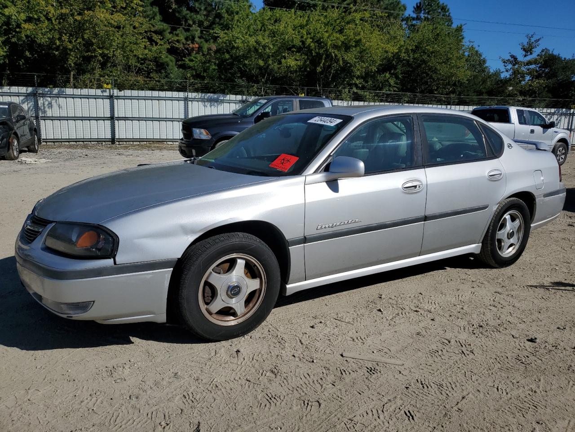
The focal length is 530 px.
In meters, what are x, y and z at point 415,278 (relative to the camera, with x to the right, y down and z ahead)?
(1.20, 0.58, 4.90)

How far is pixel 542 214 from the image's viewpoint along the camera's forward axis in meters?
5.45

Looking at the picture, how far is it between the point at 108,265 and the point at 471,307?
2802mm

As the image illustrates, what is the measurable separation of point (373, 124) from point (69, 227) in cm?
244

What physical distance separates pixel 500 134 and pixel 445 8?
56612mm

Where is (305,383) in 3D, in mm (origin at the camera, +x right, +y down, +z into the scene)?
(105, 968, 3043)

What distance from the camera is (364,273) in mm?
4156

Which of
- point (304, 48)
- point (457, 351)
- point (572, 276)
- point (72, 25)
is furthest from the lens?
point (304, 48)

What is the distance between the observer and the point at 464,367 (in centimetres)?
325

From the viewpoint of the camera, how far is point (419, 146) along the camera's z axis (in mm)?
4457

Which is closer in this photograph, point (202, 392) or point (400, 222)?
point (202, 392)

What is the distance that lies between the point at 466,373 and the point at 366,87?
3400 centimetres

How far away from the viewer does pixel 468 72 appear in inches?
1560

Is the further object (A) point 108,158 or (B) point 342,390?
(A) point 108,158

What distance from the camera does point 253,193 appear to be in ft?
11.7

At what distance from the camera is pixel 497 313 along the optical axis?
409cm

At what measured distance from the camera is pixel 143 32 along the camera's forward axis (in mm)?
29141

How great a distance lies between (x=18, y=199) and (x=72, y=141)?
13.0 m

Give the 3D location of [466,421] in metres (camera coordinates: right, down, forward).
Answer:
(0.92, 1.05, 2.70)

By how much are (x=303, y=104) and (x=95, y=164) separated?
5590 millimetres

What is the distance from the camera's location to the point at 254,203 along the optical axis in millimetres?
3533

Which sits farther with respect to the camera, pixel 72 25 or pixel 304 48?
pixel 304 48

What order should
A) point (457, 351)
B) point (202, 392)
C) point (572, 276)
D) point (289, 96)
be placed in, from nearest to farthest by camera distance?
point (202, 392)
point (457, 351)
point (572, 276)
point (289, 96)
